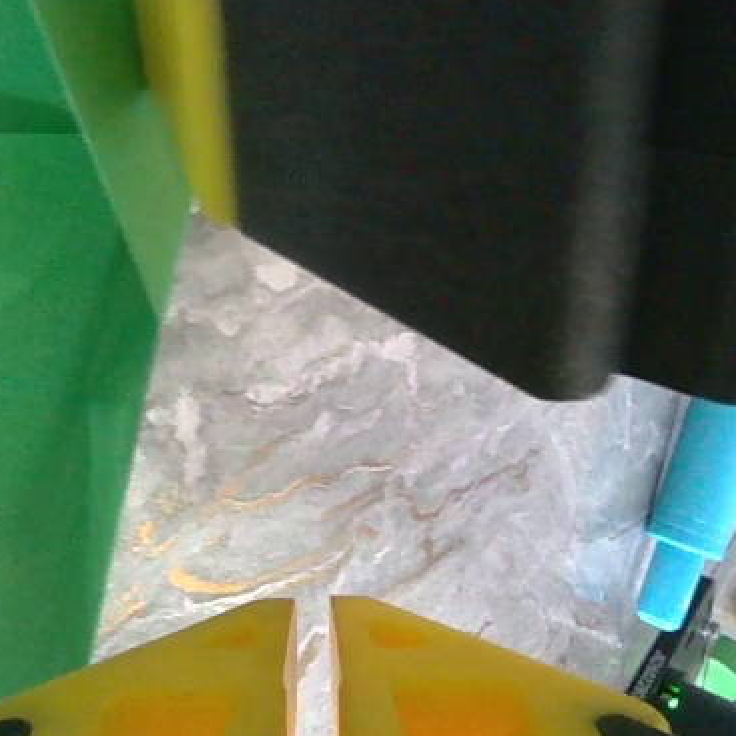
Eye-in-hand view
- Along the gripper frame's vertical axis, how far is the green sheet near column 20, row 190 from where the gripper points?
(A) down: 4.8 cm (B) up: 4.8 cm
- B
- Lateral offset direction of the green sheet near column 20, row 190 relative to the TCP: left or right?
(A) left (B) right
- A
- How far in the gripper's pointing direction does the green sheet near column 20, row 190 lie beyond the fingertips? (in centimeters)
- 2.5 cm.
